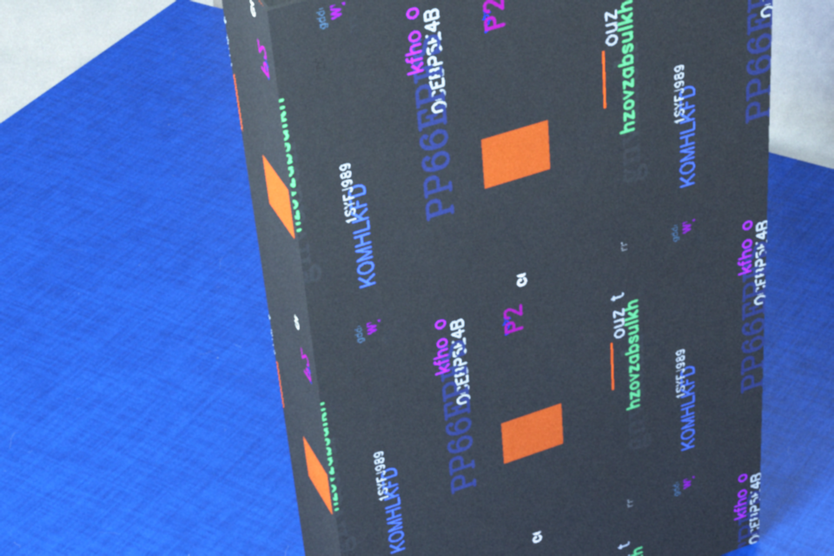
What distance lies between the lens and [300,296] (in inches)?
28.06

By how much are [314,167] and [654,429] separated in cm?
20.5

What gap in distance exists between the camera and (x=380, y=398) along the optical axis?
0.742 m

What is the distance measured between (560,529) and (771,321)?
222 mm

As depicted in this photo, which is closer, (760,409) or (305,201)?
(305,201)

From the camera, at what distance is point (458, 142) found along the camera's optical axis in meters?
0.696

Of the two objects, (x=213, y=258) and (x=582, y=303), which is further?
(x=213, y=258)

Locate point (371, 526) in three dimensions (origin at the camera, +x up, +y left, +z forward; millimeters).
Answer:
(-93, 17, 774)

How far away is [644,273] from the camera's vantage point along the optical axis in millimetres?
762

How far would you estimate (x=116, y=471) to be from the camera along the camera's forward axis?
93.9 centimetres

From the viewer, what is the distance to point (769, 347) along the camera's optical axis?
97.4 cm

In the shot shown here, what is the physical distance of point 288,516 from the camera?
2.969ft

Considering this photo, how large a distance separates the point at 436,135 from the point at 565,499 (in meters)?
0.186

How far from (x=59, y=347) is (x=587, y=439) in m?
0.331

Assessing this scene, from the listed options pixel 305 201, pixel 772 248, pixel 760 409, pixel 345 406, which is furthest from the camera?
pixel 772 248

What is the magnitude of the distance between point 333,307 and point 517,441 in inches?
4.30

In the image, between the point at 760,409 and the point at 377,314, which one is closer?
the point at 377,314

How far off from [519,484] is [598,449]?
0.113ft

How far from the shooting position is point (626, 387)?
2.590ft

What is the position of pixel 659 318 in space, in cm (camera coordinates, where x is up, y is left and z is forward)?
(-1.5, -9.1, 77.7)

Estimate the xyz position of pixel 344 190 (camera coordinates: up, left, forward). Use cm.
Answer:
(2.9, 2.4, 68.8)

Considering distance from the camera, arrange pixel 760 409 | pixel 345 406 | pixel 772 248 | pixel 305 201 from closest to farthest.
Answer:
pixel 305 201 < pixel 345 406 < pixel 760 409 < pixel 772 248

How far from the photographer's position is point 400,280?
2.354 ft
